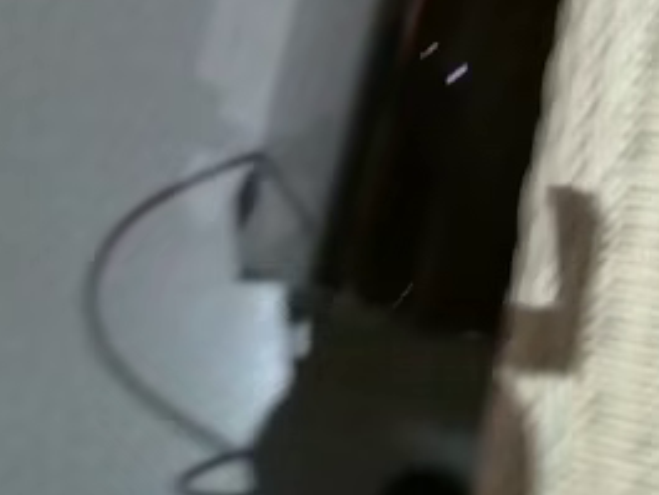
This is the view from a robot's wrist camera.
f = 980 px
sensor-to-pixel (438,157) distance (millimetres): 263
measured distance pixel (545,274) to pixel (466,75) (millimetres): 63
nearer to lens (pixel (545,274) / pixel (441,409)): pixel (545,274)
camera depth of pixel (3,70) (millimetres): 620
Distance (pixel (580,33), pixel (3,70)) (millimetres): 484
